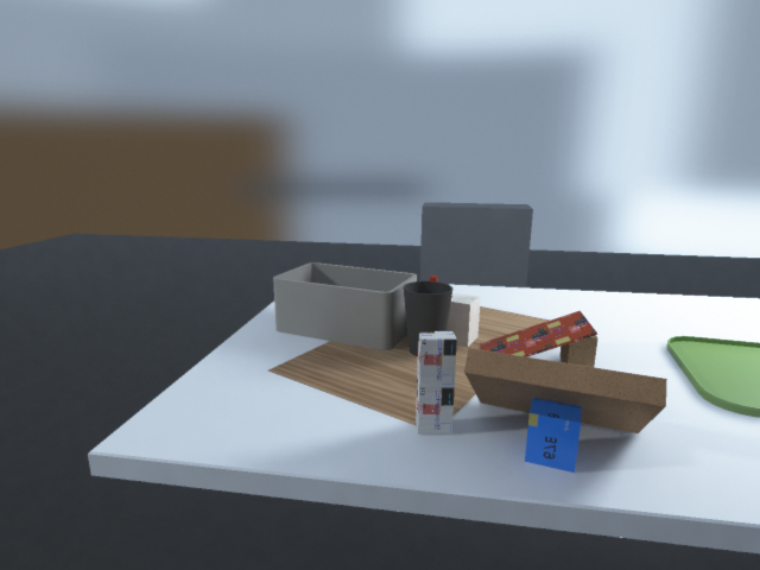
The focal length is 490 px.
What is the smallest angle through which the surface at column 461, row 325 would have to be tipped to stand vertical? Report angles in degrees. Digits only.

0

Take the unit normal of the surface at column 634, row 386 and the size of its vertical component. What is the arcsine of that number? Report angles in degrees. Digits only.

39

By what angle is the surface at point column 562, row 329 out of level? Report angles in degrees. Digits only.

24

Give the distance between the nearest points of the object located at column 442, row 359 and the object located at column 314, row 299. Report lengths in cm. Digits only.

20

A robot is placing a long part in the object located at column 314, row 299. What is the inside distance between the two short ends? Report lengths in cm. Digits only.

20

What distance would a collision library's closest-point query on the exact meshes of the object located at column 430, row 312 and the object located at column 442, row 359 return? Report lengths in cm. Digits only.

16

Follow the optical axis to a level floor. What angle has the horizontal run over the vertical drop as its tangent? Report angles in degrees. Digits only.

74

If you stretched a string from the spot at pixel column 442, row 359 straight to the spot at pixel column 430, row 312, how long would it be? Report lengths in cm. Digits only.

19

